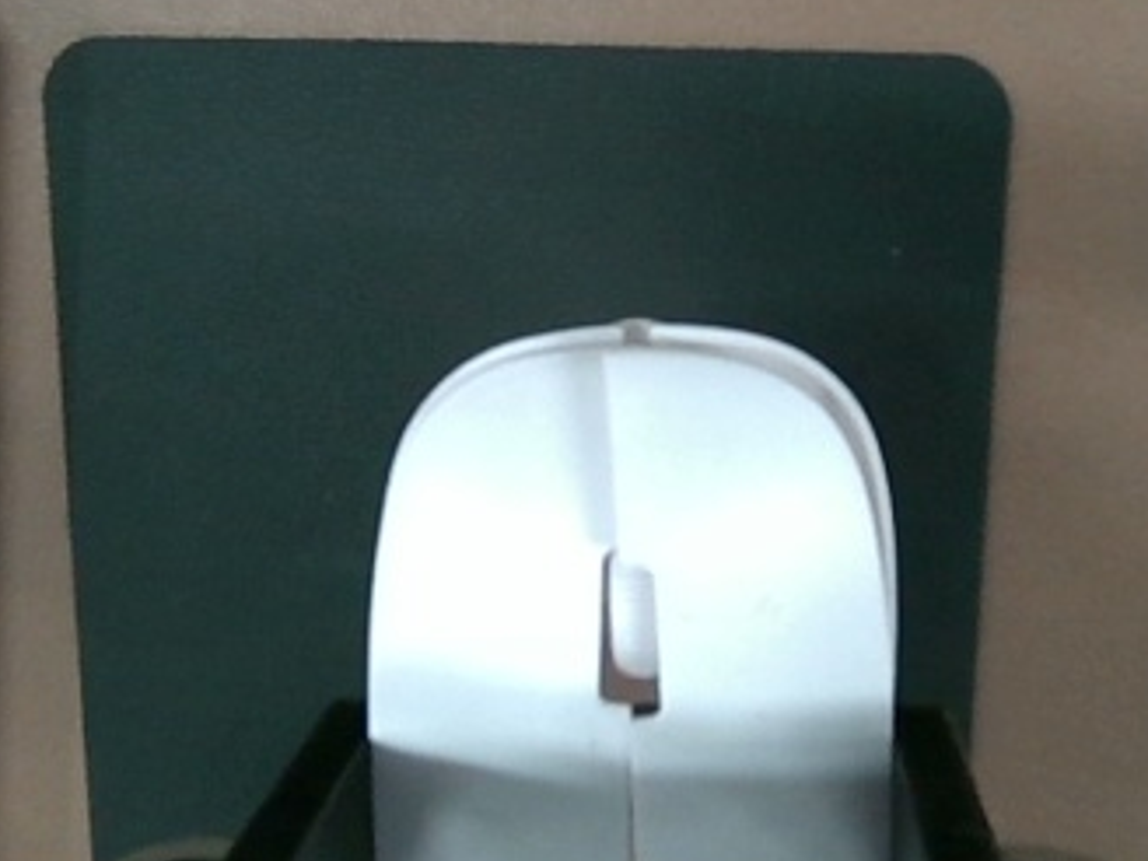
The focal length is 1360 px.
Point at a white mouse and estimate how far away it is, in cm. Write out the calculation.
Location: (635, 568)
Opposite edges: (372, 726), (890, 726)
Apparent size = 890 - 372 = 518 px
True size ≈ 5.6 cm
Depth = focal length × true size / apparent size = 1360 × 5.6 / 518 = 14.7 cm
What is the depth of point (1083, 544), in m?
0.235
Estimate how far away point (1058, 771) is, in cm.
24.2
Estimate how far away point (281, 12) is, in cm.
22.4
